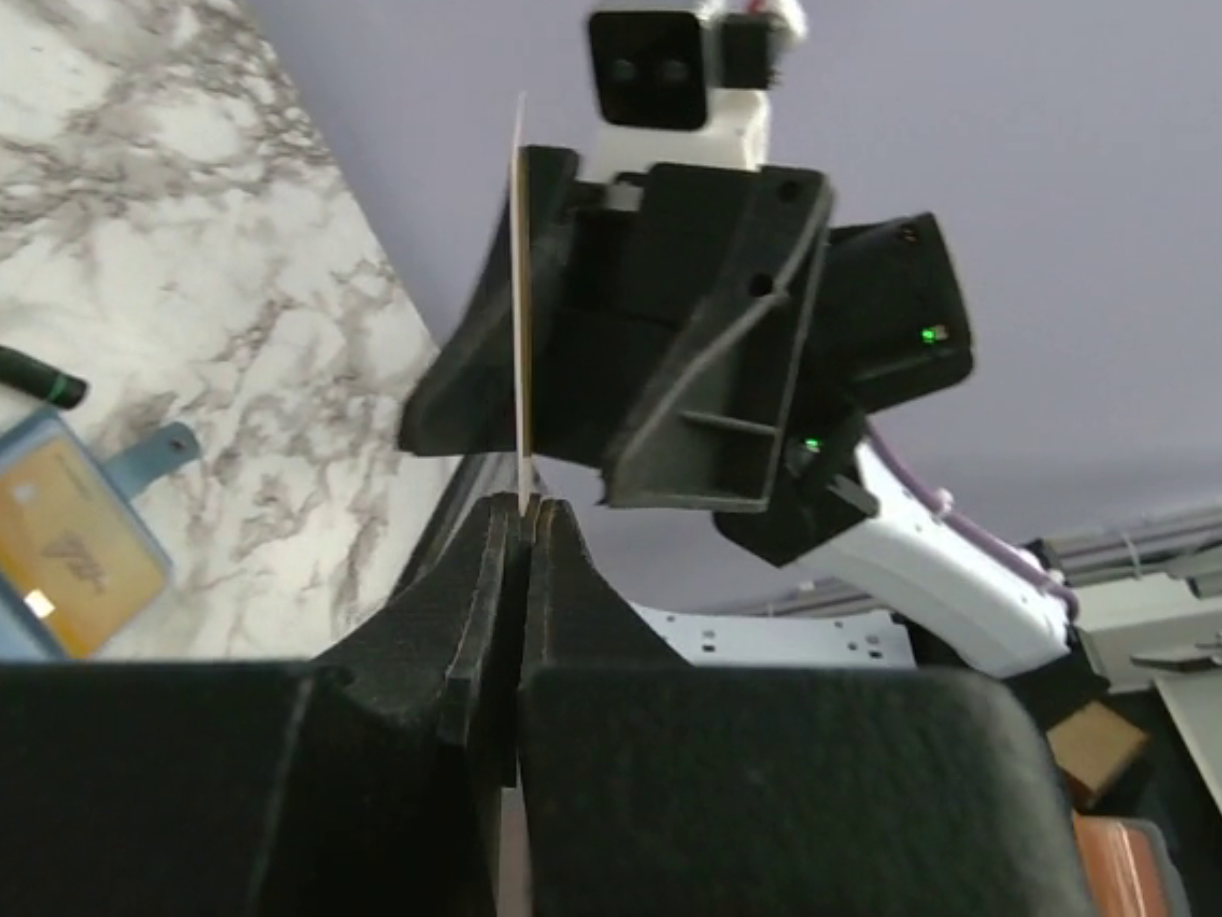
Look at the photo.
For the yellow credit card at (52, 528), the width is 0.056 m.
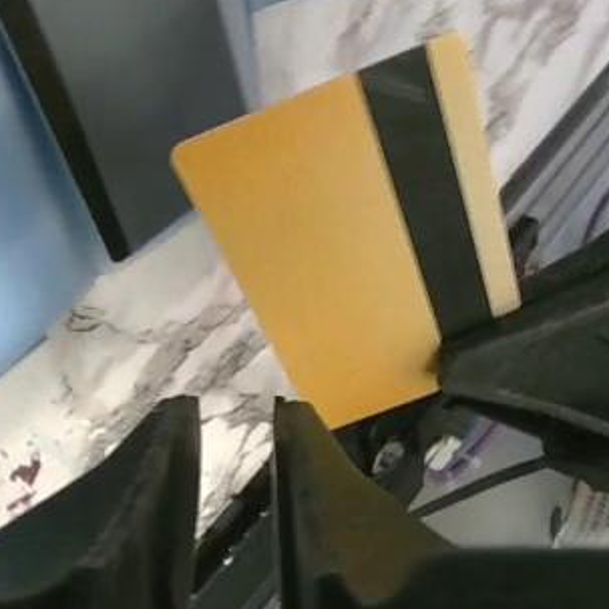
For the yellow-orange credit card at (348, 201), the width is 0.050 m.
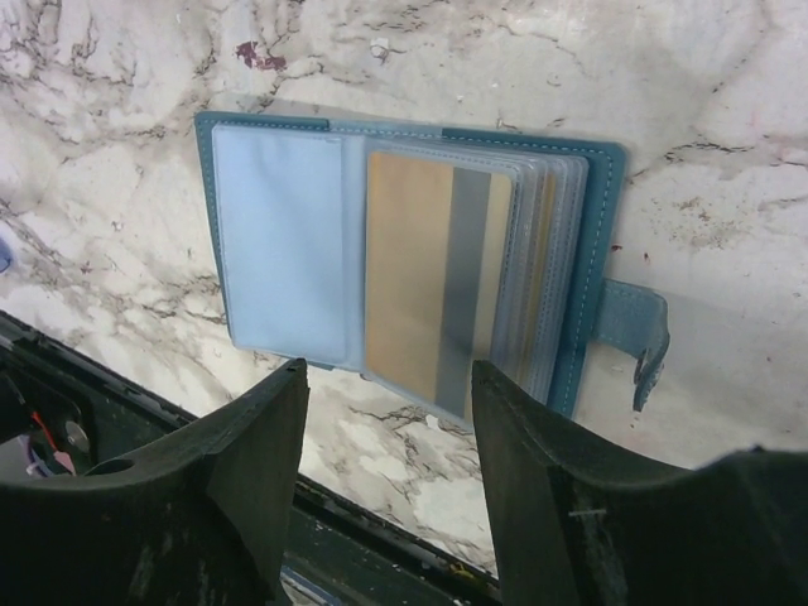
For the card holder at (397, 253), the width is 0.097 m.
